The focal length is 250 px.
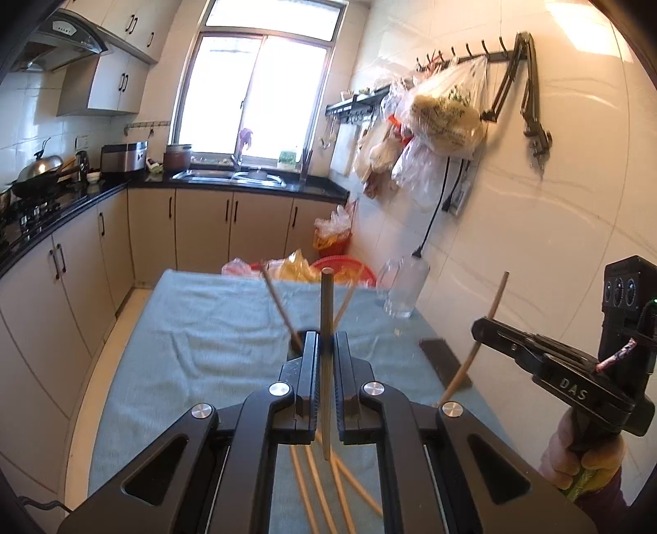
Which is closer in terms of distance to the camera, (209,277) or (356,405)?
(356,405)

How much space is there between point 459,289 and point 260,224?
1.201m

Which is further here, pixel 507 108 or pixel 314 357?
pixel 507 108

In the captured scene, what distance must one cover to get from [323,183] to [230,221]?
0.799 meters

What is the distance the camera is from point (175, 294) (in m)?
0.506

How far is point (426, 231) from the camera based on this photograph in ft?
2.679

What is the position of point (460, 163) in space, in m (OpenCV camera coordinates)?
(0.424, -0.349, 0.667)

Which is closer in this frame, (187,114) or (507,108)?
(507,108)

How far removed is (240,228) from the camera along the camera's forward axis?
147.8 cm

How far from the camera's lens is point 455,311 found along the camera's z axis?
693mm

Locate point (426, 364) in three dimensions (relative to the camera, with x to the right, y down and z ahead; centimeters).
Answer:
(22.1, 20.2, 50.2)

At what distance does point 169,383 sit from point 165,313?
7.13 inches

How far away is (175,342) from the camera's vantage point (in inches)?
15.44

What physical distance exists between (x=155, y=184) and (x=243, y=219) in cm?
62.2

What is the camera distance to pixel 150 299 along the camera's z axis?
0.465m

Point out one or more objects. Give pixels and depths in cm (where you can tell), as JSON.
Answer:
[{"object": "window", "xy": [263, 95]}, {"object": "table", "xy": [197, 341], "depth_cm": 41.3}]

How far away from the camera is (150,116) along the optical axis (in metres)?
1.316

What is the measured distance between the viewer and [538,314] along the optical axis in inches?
16.64
